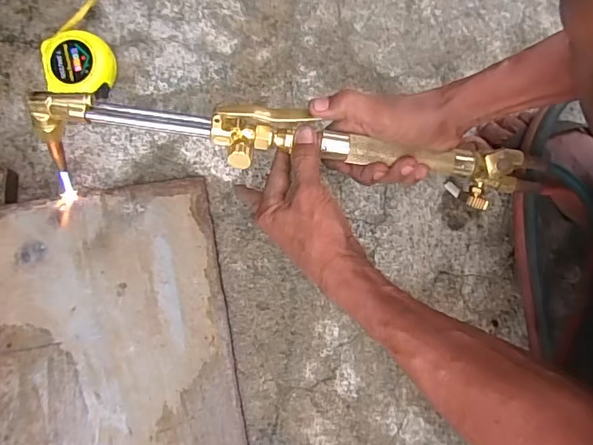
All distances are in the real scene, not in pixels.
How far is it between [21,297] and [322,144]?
348 millimetres

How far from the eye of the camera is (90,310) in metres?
0.51

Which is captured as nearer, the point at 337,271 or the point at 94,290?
the point at 337,271

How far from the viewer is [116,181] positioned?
54.6 centimetres

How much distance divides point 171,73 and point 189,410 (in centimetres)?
38.1

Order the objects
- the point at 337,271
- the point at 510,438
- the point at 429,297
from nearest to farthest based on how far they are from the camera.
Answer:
the point at 510,438 < the point at 337,271 < the point at 429,297

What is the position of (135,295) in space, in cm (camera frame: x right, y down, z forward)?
(-17.4, 7.8, 51.9)

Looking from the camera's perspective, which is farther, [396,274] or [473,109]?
[396,274]

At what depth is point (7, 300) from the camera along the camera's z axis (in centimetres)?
49.4

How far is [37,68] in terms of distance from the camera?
1.816 ft

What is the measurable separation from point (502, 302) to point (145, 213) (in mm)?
414

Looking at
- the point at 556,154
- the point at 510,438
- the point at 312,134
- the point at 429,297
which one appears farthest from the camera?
the point at 429,297

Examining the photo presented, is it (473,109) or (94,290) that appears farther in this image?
(94,290)

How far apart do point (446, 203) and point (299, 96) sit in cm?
21.2

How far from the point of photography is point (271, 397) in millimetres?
537

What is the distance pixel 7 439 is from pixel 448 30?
0.65 metres

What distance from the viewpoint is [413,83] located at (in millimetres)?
549

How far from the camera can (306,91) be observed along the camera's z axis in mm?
550

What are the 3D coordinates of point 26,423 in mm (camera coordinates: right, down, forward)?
(-271, 200, 488)

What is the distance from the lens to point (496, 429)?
0.29 meters

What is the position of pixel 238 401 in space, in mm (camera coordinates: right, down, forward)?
(-63, 195, 531)

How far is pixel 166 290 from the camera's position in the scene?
0.53m
